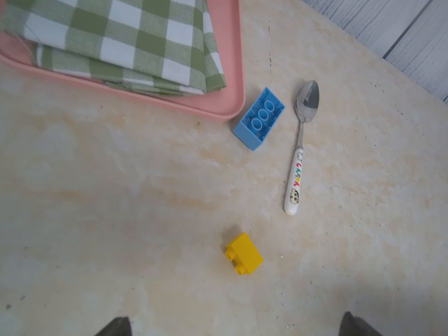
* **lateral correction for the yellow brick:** Right
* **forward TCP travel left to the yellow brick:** 0.100 m
